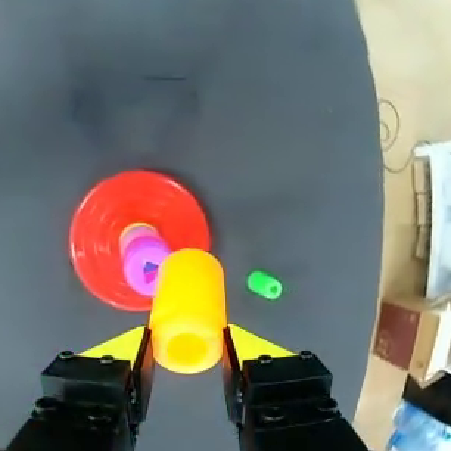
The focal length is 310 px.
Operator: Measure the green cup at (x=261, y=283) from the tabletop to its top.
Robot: 1.6 inches
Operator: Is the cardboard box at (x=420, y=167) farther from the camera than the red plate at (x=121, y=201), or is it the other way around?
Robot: The cardboard box
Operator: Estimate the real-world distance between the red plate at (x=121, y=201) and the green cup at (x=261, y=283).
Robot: 8.0 inches
